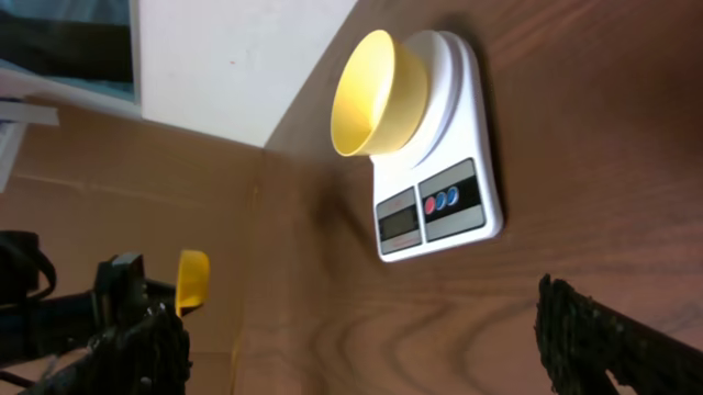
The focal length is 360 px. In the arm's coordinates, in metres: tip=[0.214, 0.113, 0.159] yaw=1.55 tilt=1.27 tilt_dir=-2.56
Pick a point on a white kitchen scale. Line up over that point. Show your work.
White kitchen scale: pixel (437, 213)
Spot straight below the gripper: (663, 351)
Error right in the picture ≈ -0.118 m
Error up in the picture ≈ 0.115 m
Picture right, in the arm's axes = (cos(yaw), sin(yaw)) = (cos(1.55), sin(1.55)) = (0.021, 1.000)
Picture up, in the arm's axes = (-sin(yaw), cos(yaw)) = (-1.000, 0.021)
Move = error right × picture right + error up × picture up = -0.118 × (0.021, 1.000) + 0.115 × (-1.000, 0.021) = (-0.117, -0.116) m
Goal = tip + move = (0.214, 0.113) + (-0.117, -0.116) = (0.097, -0.003) m
Distance to move = √((-0.117)² + (-0.116)²) = 0.165 m
Already lined up (within 0.02 m)? 0.165 ≥ 0.02, so no
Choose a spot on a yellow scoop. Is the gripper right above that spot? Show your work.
Yellow scoop: pixel (397, 92)
Spot straight below the gripper: (663, 351)
Error right in the picture ≈ -0.085 m
Error up in the picture ≈ 0.194 m
Picture right, in the arm's axes = (cos(yaw), sin(yaw)) = (cos(1.55), sin(1.55)) = (0.021, 1.000)
Picture up, in the arm's axes = (-sin(yaw), cos(yaw)) = (-1.000, 0.021)
Move = error right × picture right + error up × picture up = -0.085 × (0.021, 1.000) + 0.194 × (-1.000, 0.021) = (-0.196, -0.081) m
Goal = tip + move = (0.214, 0.113) + (-0.196, -0.081) = (0.018, 0.032) m
Distance to move = √((-0.196)² + (-0.081)²) = 0.212 m
Lined up (within 0.02 m)? 0.212 ≥ 0.02, so no
